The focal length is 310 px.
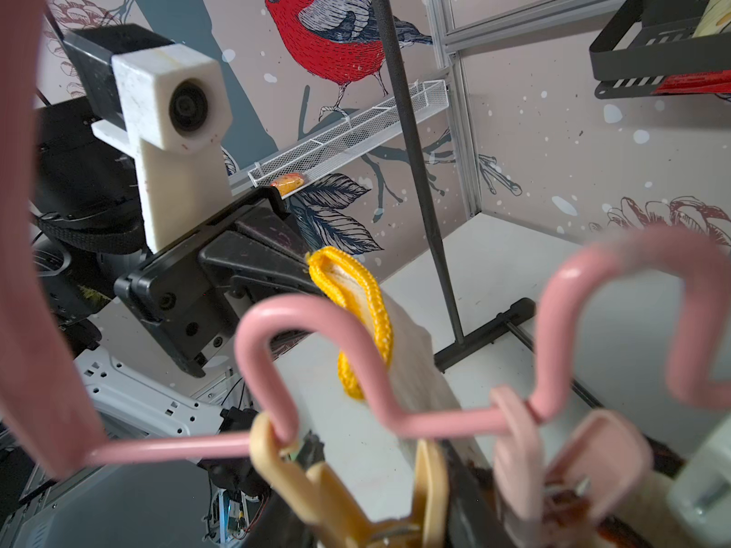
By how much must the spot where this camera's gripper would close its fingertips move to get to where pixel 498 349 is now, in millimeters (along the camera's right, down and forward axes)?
(237, 76, 453)

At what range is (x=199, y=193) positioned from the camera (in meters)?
0.16

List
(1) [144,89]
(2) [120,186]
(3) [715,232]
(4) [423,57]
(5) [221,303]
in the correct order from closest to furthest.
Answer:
(1) [144,89]
(5) [221,303]
(2) [120,186]
(3) [715,232]
(4) [423,57]

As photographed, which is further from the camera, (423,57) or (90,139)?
(423,57)

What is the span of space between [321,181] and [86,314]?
0.55m

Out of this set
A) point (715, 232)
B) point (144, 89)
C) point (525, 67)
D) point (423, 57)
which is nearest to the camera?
point (144, 89)

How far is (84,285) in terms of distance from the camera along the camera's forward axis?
0.22m

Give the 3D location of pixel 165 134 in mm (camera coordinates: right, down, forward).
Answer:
(-76, -49, 118)

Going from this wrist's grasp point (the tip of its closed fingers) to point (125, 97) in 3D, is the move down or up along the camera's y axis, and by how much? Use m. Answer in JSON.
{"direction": "up", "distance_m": 0.110}

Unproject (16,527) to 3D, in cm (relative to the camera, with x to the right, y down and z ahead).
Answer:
(-72.0, 48.8, 66.2)

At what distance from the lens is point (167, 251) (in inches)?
6.13

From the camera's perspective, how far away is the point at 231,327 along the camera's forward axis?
0.18 metres

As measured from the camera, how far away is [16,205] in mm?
73

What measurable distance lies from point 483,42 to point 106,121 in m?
0.73

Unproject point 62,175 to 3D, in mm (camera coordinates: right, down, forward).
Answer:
(-171, -52, 178)

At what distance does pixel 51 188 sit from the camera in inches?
7.13

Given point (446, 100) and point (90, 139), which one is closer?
point (90, 139)

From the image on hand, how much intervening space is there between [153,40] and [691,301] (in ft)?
0.62

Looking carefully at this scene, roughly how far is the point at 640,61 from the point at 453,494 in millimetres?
475

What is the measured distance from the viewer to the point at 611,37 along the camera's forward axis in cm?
38.2

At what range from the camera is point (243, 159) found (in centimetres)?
63.7

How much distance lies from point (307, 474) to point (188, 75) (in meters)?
0.13

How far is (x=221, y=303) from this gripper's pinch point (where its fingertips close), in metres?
0.11

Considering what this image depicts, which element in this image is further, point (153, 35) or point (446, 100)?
point (446, 100)

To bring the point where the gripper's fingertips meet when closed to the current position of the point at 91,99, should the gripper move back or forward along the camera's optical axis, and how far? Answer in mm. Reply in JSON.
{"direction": "forward", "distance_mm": 33}

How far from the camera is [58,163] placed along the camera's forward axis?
17.4 cm

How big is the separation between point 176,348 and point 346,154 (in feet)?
1.83
